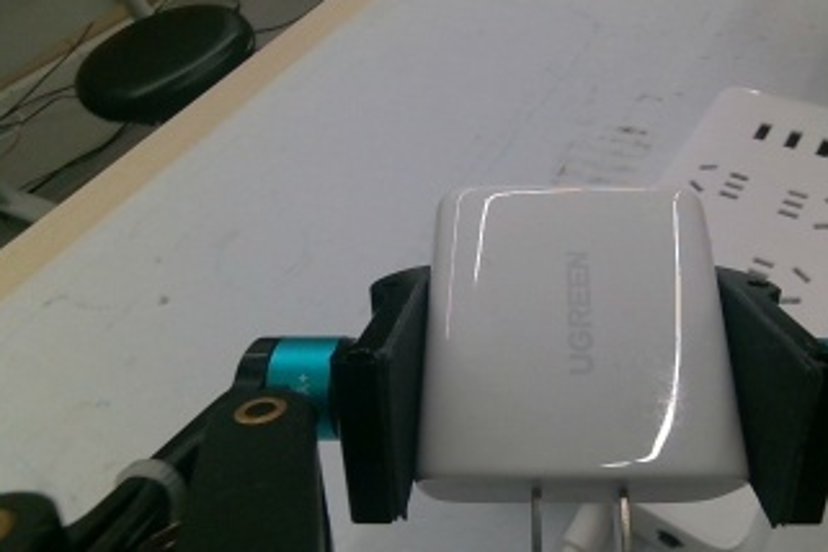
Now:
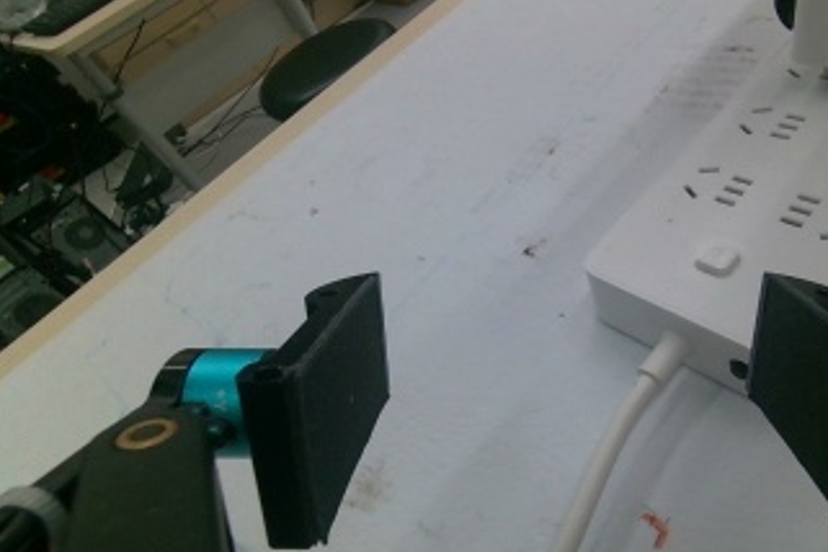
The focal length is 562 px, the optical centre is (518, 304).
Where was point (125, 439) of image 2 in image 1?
on the gripper
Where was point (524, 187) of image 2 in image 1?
hidden
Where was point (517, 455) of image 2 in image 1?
out of view
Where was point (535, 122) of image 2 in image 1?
[426, 200]
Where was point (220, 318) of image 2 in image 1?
[40, 453]
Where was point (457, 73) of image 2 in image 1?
[332, 126]
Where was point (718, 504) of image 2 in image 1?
out of view
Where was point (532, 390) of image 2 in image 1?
[447, 551]
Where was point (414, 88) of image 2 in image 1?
[281, 141]
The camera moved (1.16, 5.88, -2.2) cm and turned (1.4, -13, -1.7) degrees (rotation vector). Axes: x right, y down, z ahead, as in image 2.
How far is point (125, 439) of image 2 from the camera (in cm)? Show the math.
Same point in image 1: it moves with the camera, so can't triangulate
Estimated depth ≈ 6.5 cm
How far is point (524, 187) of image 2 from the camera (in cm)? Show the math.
Same point in image 1: hidden, so can't triangulate
Estimated depth ≈ 29.8 cm
